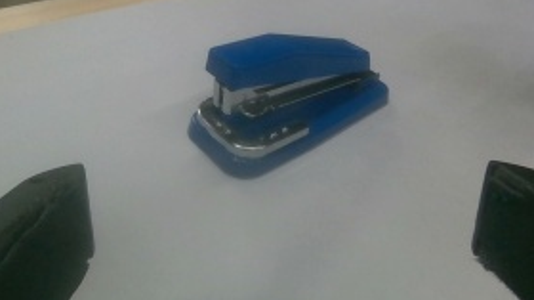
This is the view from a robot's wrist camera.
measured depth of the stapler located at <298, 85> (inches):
9
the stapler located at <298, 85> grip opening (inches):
3
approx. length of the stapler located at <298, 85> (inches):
5
